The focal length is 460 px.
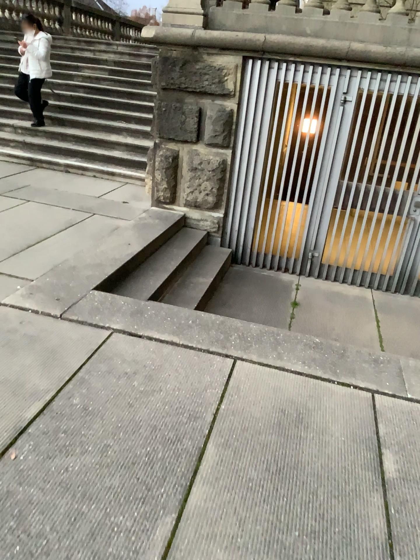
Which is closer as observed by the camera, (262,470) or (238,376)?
(262,470)

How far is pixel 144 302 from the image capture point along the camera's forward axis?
312 cm

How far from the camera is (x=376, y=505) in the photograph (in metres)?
1.79

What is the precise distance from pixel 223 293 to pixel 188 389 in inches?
90.6

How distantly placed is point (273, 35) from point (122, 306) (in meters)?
3.04

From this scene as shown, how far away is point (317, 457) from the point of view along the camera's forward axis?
199cm

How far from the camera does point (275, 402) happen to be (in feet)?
7.54

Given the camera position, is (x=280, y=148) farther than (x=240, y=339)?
Yes

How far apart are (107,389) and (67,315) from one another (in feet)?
2.53

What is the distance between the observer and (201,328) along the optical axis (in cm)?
285

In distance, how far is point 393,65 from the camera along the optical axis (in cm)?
429

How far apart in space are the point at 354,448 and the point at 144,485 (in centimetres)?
94

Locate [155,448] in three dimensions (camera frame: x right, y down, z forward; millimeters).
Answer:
(-224, 725, 1929)

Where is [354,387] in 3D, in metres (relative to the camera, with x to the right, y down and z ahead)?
(0.78, 0.61, 2.49)

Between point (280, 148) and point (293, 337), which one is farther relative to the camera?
point (280, 148)

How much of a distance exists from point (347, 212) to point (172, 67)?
231 cm

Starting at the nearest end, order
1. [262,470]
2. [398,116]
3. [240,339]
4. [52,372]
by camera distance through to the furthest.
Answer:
[262,470] → [52,372] → [240,339] → [398,116]

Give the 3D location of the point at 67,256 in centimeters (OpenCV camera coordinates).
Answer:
(-113, -14, 370)

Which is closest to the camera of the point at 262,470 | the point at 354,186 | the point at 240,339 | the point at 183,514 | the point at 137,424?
the point at 183,514

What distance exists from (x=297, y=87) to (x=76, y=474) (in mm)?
4023

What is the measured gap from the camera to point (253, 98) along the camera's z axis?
15.3 feet

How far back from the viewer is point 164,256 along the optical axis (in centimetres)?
431

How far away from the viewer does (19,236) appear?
402cm
